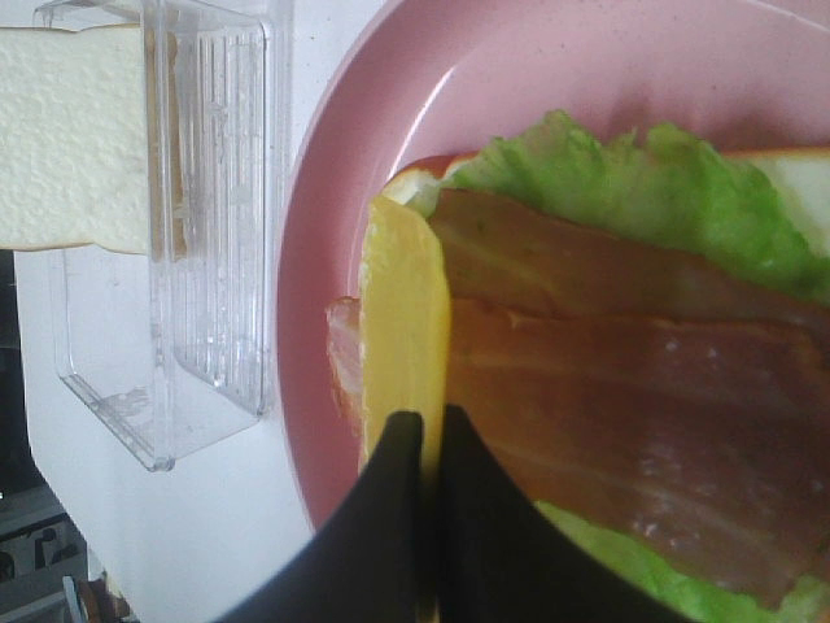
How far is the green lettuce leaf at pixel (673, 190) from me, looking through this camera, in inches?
4.7
